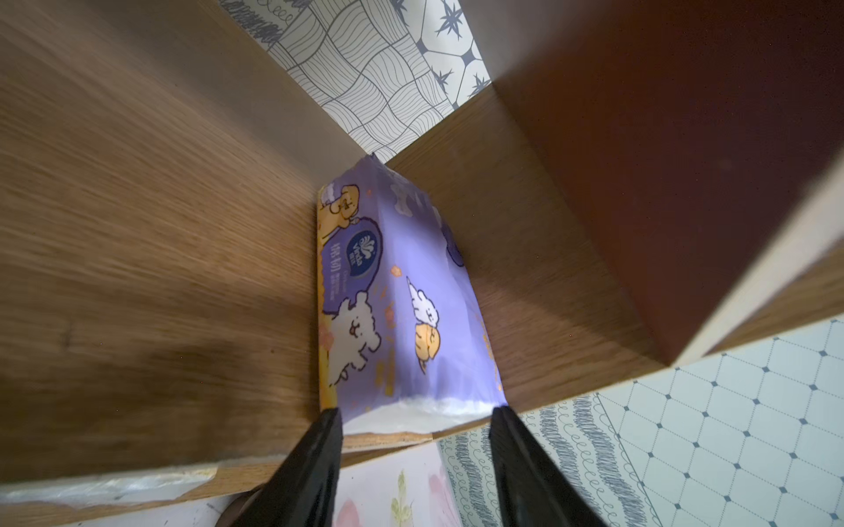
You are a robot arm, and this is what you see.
I want to touch the lavender tissue box located at column 401, row 297. How should I move, in my own frame? [centimeters]
left by 0.7 centimetres, then up by 1.7 centimetres, then forward by 4.3 centimetres
